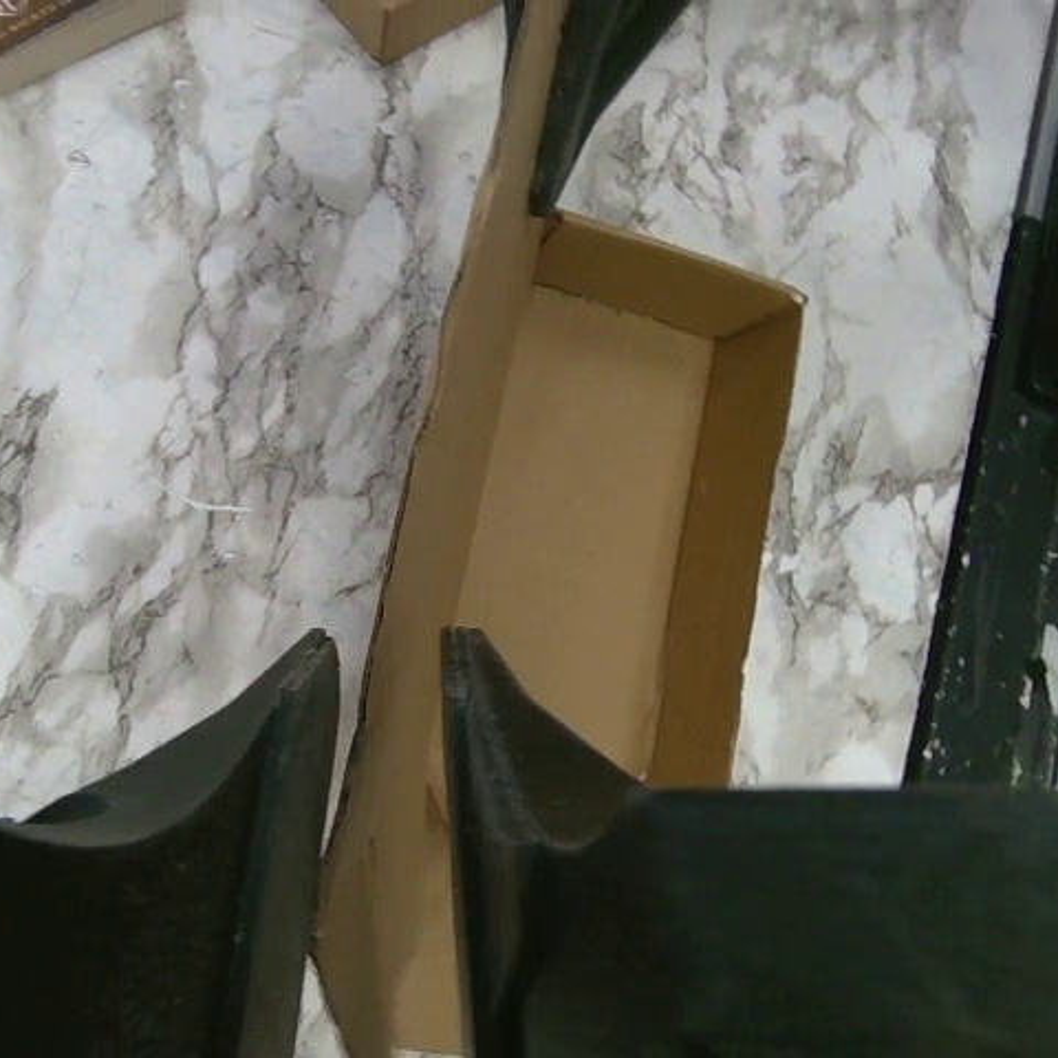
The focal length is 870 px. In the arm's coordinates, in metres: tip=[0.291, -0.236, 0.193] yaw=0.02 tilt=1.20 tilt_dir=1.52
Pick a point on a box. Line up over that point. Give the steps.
Box: at (587, 497)
Spot straight below the gripper: (322, 740)
Error right in the image ≈ 0.098 m
Error up in the image ≈ 0.090 m
Image right, in the arm's axes = (cos(yaw), sin(yaw)) = (cos(0.02), sin(0.02)) = (1.000, 0.020)
Image up, in the arm's axes = (-sin(yaw), cos(yaw)) = (-0.020, 1.000)
Move = error right × image right + error up × image up = 0.098 × (1.000, 0.020) + 0.090 × (-0.020, 1.000) = (0.096, 0.092) m
Target = tip + move = (0.291, -0.236) + (0.096, 0.092) = (0.387, -0.144) m
Length of the move = √(0.096² + 0.092²) = 0.133 m
Lined up before moving (within 0.02 m)? 0.133 ≥ 0.02, so no
